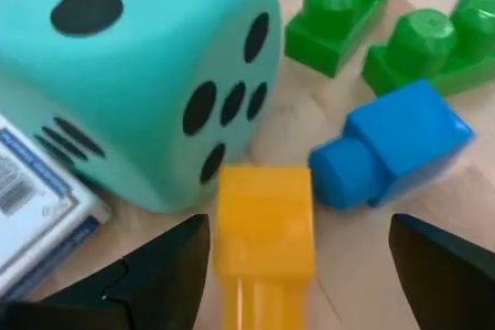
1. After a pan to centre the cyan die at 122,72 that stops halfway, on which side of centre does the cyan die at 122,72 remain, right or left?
left
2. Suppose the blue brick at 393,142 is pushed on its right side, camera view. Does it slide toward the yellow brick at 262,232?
yes
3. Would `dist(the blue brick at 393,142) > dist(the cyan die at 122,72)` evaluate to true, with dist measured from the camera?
yes
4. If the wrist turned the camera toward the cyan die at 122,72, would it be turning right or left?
left
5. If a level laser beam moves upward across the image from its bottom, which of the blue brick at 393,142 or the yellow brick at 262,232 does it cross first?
the yellow brick
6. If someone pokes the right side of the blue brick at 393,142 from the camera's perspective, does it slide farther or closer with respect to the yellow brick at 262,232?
closer
